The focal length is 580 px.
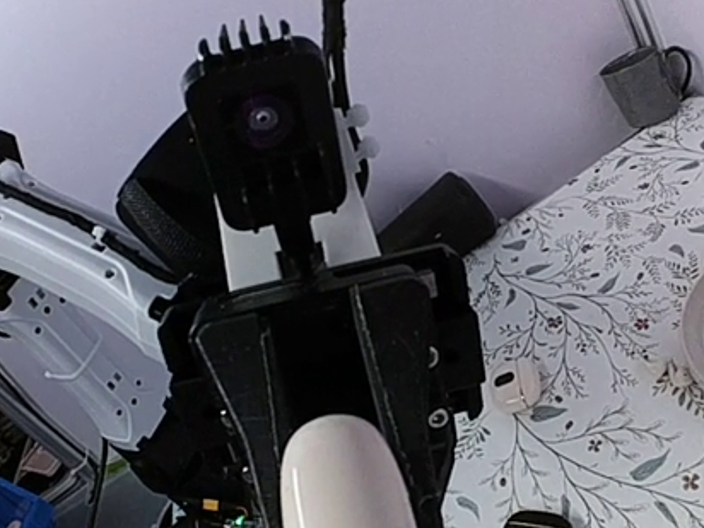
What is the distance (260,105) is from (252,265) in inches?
2.57

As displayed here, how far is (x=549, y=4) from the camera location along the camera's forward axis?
2.232 ft

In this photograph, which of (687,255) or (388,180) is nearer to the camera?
(687,255)

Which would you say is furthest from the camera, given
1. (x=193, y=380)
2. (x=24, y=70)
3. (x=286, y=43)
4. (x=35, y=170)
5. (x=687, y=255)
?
(x=35, y=170)

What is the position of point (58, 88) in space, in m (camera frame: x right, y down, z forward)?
(-0.338, -0.206, 0.597)

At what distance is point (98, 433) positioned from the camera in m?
0.789

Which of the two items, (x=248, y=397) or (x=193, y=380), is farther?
(x=193, y=380)

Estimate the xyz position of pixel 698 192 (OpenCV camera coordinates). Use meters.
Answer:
(0.374, -0.082, 0.553)

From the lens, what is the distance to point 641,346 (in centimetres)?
45.8

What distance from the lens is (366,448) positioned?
0.099m

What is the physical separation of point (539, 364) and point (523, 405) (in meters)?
0.054

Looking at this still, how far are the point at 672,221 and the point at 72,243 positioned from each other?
551mm

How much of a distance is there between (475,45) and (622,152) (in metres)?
0.232

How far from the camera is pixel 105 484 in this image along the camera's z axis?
763mm

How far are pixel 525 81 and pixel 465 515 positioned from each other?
543 mm

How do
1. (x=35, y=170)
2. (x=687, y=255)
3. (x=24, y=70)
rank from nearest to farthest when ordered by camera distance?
(x=687, y=255) → (x=24, y=70) → (x=35, y=170)

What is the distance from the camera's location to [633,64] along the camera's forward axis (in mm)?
664

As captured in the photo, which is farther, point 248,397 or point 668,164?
point 668,164

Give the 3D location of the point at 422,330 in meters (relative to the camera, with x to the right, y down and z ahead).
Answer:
(0.019, 0.018, 0.152)

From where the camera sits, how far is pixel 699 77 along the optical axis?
66.6 cm

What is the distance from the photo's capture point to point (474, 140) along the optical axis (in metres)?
0.735

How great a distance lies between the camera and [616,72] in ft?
2.236

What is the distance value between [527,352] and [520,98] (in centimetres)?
36.4
